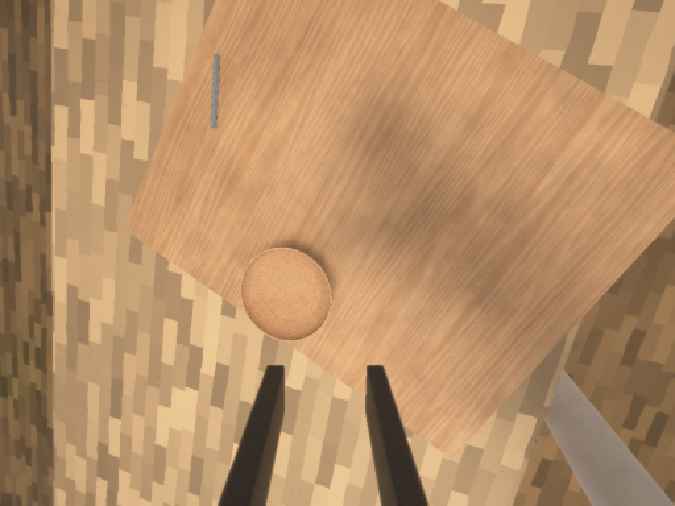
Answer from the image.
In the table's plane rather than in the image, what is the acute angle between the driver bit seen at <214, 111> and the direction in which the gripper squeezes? 83°
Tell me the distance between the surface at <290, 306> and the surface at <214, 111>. 19.1 centimeters
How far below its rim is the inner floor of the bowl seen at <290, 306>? 1.7 centimeters
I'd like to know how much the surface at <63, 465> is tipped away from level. 0°
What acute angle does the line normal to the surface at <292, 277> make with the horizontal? 90°
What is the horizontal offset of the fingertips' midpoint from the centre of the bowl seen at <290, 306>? 8.8 centimeters
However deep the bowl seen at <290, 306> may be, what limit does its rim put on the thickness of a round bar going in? 8.5 centimeters
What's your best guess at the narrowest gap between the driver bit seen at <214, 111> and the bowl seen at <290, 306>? 12.1 centimeters
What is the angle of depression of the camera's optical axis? 73°
